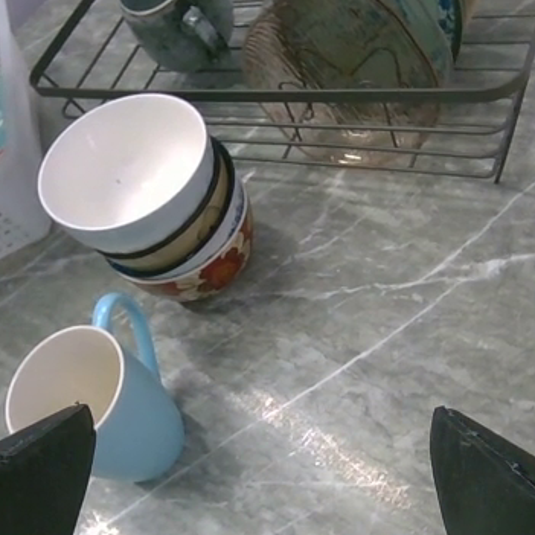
Would swinging the camera left bring the light blue mug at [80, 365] closer to the middle of the image?

yes

Imagine wiping the image blank with a sideways stroke beginning at the left border. Does the light blue mug vanish ahead of the centre point?

yes

